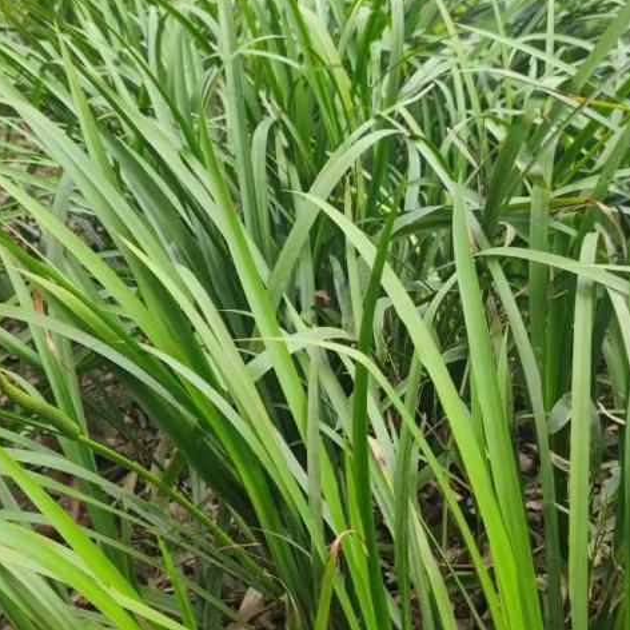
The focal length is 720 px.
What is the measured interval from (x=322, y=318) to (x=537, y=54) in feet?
1.85

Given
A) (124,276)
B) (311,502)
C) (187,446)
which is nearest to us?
(311,502)

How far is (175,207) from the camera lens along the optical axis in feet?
3.43

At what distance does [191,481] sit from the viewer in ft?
3.35

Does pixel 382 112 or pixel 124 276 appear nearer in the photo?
pixel 382 112

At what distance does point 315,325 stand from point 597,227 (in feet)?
1.38

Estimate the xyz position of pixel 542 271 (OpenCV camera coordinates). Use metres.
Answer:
(0.25, -0.05, 0.81)

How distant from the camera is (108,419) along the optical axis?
1.08 m

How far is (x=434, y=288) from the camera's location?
101 cm

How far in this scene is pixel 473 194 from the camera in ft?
3.40

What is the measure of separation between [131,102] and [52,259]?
0.95 ft

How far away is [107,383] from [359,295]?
0.65m

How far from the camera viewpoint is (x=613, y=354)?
33.1 inches

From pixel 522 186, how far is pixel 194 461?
701mm

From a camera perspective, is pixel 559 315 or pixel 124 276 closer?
pixel 559 315

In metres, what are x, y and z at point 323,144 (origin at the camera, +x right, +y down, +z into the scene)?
(0.01, -0.31, 1.28)

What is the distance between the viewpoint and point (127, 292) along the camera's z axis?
78 centimetres

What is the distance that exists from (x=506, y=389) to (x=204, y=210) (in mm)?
491

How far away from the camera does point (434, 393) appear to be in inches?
42.4

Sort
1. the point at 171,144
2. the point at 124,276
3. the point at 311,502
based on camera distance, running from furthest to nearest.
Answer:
the point at 124,276, the point at 171,144, the point at 311,502

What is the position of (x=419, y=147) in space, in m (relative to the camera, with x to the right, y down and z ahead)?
(0.15, -0.25, 1.06)

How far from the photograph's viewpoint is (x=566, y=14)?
1815 mm

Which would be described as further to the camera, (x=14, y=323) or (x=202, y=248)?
(x=14, y=323)
